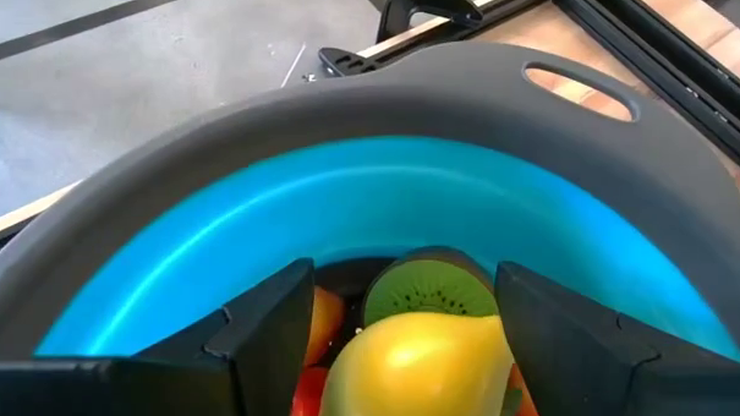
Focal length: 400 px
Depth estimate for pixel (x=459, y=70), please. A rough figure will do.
11 cm

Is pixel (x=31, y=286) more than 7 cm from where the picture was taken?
yep

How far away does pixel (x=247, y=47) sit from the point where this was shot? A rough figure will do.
151 cm

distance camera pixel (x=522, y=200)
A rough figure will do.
12 cm

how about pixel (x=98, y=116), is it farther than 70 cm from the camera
yep

